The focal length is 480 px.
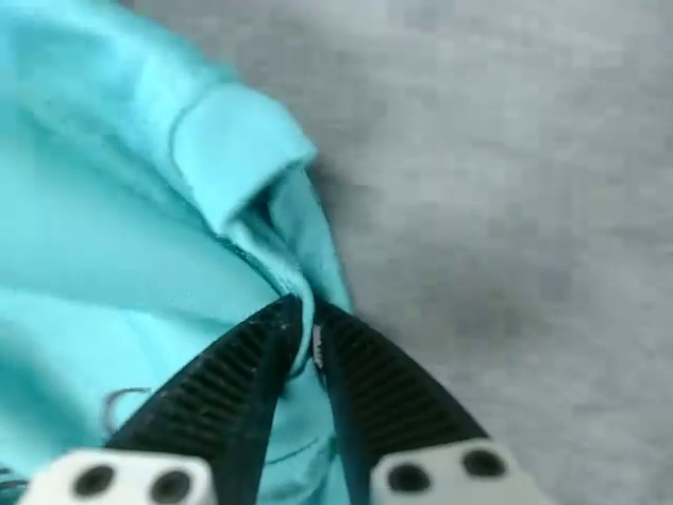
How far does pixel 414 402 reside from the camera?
9.5 centimetres

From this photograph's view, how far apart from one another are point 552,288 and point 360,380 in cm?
6.9

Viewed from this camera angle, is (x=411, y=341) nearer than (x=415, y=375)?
No

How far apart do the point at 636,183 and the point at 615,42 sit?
3.6 centimetres

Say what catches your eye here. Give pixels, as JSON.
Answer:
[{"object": "teal shirt", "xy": [127, 233]}]

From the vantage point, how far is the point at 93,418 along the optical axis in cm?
15.9

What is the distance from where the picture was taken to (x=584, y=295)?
0.452 ft

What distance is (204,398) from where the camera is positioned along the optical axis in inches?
3.75

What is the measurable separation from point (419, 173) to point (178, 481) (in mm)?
91

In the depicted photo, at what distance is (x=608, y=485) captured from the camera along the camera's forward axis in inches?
6.38

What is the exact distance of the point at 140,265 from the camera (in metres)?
0.14

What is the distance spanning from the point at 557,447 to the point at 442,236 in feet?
0.28

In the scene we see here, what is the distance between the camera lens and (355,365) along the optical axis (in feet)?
0.35

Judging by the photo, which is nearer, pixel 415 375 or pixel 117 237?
pixel 415 375

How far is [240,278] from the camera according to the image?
0.469 feet

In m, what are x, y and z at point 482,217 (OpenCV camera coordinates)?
(0.042, -0.008, 0.131)

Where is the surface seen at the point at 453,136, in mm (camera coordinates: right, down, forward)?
(32, -29, 124)
